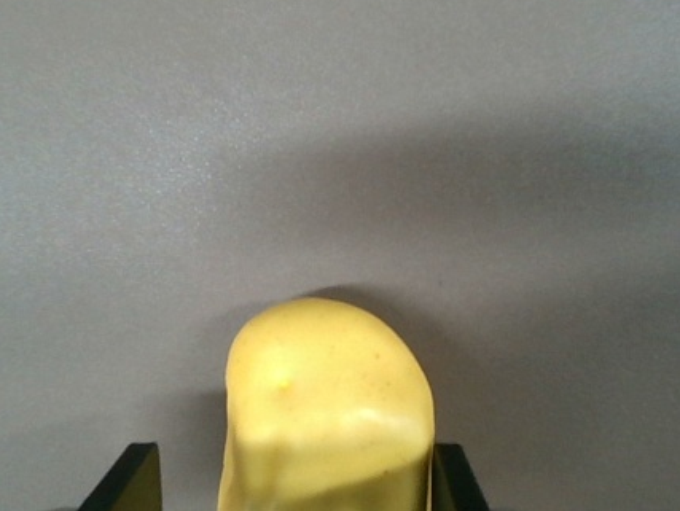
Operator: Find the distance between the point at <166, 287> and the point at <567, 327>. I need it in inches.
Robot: 4.6
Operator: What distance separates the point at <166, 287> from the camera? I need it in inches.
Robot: 7.2
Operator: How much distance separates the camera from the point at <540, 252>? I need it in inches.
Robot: 6.9
